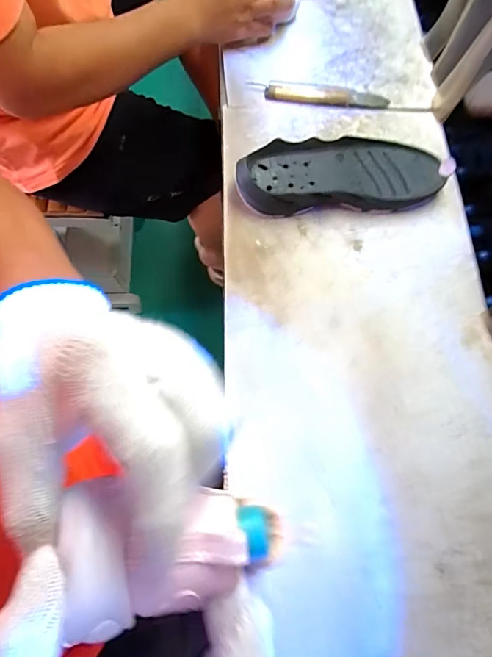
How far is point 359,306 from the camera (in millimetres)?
458

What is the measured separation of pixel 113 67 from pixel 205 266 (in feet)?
2.63

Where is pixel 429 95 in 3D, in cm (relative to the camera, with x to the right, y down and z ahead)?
(25.9, -32.8, 58.2)

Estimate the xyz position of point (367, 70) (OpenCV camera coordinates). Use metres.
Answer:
(0.176, -0.373, 0.598)

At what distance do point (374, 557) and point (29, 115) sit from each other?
0.60 m

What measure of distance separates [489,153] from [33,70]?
615mm

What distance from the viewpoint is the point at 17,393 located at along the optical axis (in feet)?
0.62

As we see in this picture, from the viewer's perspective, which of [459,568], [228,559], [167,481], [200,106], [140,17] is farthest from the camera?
[200,106]

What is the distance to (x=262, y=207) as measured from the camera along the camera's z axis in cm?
48.4

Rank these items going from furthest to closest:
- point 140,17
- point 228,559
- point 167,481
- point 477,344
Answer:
point 140,17, point 477,344, point 228,559, point 167,481

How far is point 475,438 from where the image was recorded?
1.356 ft

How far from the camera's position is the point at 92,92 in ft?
1.65

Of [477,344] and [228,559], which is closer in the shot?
[228,559]

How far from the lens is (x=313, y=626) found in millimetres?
349

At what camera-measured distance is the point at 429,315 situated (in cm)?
46.0

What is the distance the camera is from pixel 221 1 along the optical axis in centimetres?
53.4

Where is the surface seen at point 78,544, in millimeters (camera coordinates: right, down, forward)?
(-75, 96, 184)

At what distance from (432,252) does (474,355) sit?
129mm

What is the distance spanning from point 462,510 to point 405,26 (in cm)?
67.5

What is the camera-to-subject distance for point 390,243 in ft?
1.61

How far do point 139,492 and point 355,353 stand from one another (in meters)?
0.33

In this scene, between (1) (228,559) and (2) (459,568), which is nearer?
(1) (228,559)

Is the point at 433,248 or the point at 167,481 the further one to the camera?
the point at 433,248
